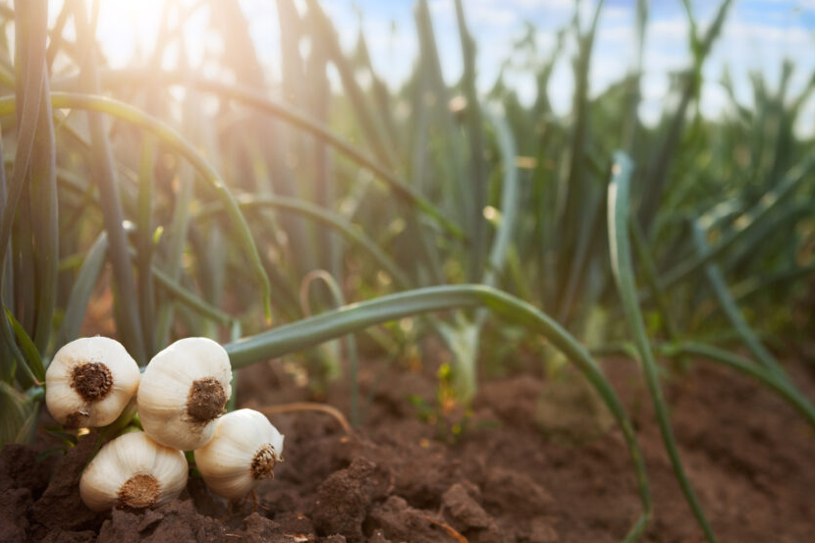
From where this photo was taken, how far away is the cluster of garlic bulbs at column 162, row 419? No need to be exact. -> 43 cm
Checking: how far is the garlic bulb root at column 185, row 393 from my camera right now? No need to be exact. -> 43 cm
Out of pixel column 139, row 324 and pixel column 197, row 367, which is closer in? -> pixel column 197, row 367
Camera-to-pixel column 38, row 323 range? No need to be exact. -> 49 cm
